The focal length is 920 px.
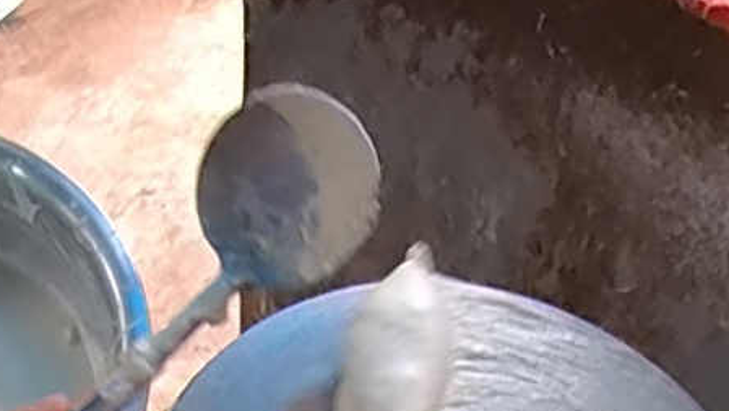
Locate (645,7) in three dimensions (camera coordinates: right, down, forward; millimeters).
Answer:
(206, -145, 750)

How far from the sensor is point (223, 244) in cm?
45.9

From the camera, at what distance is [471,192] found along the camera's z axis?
0.972m

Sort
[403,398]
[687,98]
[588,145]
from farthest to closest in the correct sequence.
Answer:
[588,145] > [687,98] > [403,398]

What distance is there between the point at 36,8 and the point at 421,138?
171.8 centimetres

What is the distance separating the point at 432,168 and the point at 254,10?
25.1 centimetres

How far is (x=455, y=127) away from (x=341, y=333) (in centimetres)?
36.6

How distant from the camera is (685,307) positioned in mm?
841

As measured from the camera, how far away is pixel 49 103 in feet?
7.051

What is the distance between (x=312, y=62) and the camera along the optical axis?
920 mm

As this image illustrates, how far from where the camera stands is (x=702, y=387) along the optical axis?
853mm

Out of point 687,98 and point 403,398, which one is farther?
point 687,98

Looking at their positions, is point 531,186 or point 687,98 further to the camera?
point 531,186

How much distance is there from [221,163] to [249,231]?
37mm

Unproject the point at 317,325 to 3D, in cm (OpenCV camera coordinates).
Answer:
(-3.3, 8.3, 63.2)

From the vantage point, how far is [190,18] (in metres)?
2.348

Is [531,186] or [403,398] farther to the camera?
[531,186]

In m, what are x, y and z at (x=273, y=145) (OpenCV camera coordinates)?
(-0.046, -0.030, 0.460)

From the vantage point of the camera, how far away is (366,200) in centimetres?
43.2

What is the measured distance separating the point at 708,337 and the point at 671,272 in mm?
63

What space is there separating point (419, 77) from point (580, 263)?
23.9 centimetres

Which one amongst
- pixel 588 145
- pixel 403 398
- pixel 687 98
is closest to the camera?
pixel 403 398

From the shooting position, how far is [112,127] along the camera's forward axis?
208.2 cm
